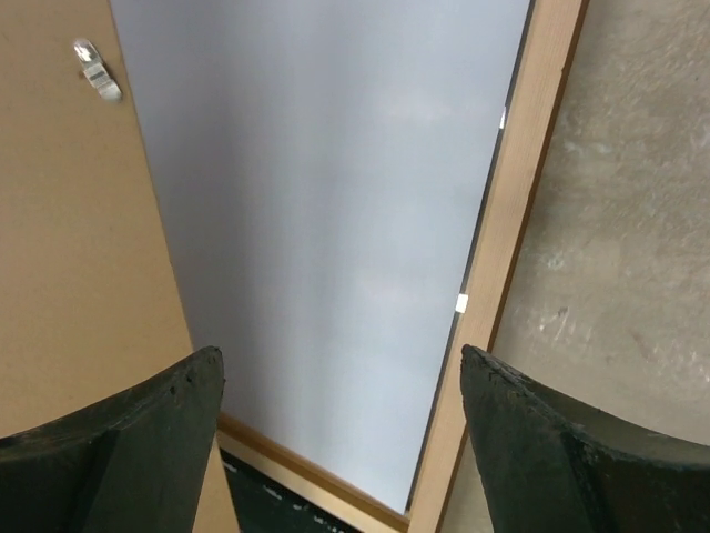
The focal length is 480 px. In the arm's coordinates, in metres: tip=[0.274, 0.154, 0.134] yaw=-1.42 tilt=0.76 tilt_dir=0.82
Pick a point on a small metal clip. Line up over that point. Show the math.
Small metal clip: pixel (93, 68)
Spot straight below the gripper: (459, 275)
Gap right in the image ~ -0.101 m
Gap up in the image ~ 0.091 m
Image right, in the arm's axes = (cos(yaw), sin(yaw)) = (cos(-1.42), sin(-1.42)) = (0.150, -0.989)
Image up, in the arm's axes = (-sin(yaw), cos(yaw)) = (0.989, 0.150)
Move = gap right * image right + gap up * image up = -0.101 * (0.150, -0.989) + 0.091 * (0.989, 0.150) = (0.075, 0.114) m
Goal = tip + move = (0.274, 0.154) + (0.075, 0.114) = (0.349, 0.268) m
Length of the move = sqrt(0.075**2 + 0.114**2) = 0.136 m
Lined up before moving (within 0.02 m)? 0.136 >= 0.02, so no
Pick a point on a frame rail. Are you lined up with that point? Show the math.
Frame rail: pixel (516, 222)
Spot straight below the gripper: (459, 275)
Gap right in the image ~ 0.029 m
Gap up in the image ~ 0.031 m
Image right, in the arm's axes = (cos(yaw), sin(yaw)) = (cos(-1.42), sin(-1.42)) = (0.150, -0.989)
Image up, in the arm's axes = (-sin(yaw), cos(yaw)) = (0.989, 0.150)
Move = gap right * image right + gap up * image up = 0.029 * (0.150, -0.989) + 0.031 * (0.989, 0.150) = (0.035, -0.024) m
Goal = tip + move = (0.274, 0.154) + (0.035, -0.024) = (0.309, 0.130) m
Length of the move = sqrt(0.035**2 + (-0.024)**2) = 0.042 m
Lined up (within 0.02 m)? 0.042 >= 0.02, so no
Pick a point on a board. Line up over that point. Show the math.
Board: pixel (1, 222)
Spot straight below the gripper: (459, 275)
Gap right in the image ~ -0.115 m
Gap up in the image ~ 0.039 m
Image right, in the arm's axes = (cos(yaw), sin(yaw)) = (cos(-1.42), sin(-1.42)) = (0.150, -0.989)
Image up, in the arm's axes = (-sin(yaw), cos(yaw)) = (0.989, 0.150)
Move = gap right * image right + gap up * image up = -0.115 * (0.150, -0.989) + 0.039 * (0.989, 0.150) = (0.021, 0.120) m
Goal = tip + move = (0.274, 0.154) + (0.021, 0.120) = (0.295, 0.274) m
Length of the move = sqrt(0.021**2 + 0.120**2) = 0.122 m
Lined up before moving (within 0.02 m)? 0.122 >= 0.02, so no
